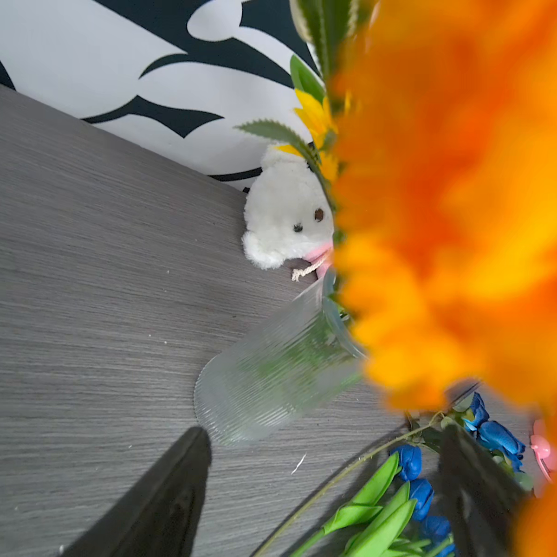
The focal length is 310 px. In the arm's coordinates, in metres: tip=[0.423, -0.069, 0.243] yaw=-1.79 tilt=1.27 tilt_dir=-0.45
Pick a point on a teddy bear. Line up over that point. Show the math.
Teddy bear: pixel (287, 207)
Where the gripper would land: (148, 513)
Offset right in the image ~ 0.045 m
Offset up in the image ~ 0.276 m
Image right, in the arm's axes = (cos(yaw), sin(yaw)) = (cos(-1.79), sin(-1.79)) = (-0.217, -0.976)
Image up, in the arm's axes = (-sin(yaw), cos(yaw)) = (0.976, -0.217)
Move = offset right * image right + offset up * image up = 0.045 * (-0.217, -0.976) + 0.276 * (0.976, -0.217) = (0.260, -0.104) m
Target = tip + move = (0.423, -0.069) + (0.260, -0.104) = (0.683, -0.173) m
Distance to move = sqrt(0.260**2 + (-0.104)**2) = 0.280 m
Lined up before moving (within 0.02 m)? 0.280 >= 0.02, so no
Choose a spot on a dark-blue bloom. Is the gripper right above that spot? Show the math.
Dark-blue bloom: pixel (408, 451)
Where the gripper would land: (148, 513)
Offset right in the image ~ 0.273 m
Offset up in the image ~ 0.069 m
Image right, in the arm's axes = (cos(yaw), sin(yaw)) = (cos(-1.79), sin(-1.79)) = (-0.217, -0.976)
Image up, in the arm's axes = (-sin(yaw), cos(yaw)) = (0.976, -0.217)
Move = offset right * image right + offset up * image up = 0.273 * (-0.217, -0.976) + 0.069 * (0.976, -0.217) = (0.008, -0.281) m
Target = tip + move = (0.423, -0.069) + (0.008, -0.281) = (0.431, -0.350) m
Distance to move = sqrt(0.008**2 + (-0.281)**2) = 0.281 m
Lined up (within 0.02 m)? 0.281 >= 0.02, so no
